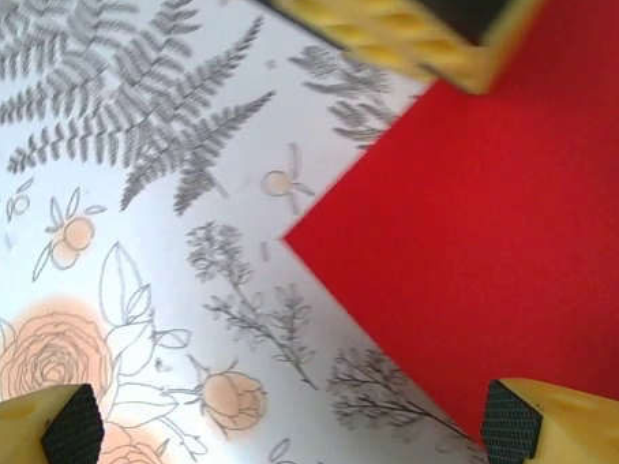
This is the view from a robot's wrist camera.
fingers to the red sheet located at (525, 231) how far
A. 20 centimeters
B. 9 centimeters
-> B. 9 centimeters
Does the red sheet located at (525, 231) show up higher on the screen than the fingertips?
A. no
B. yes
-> B. yes
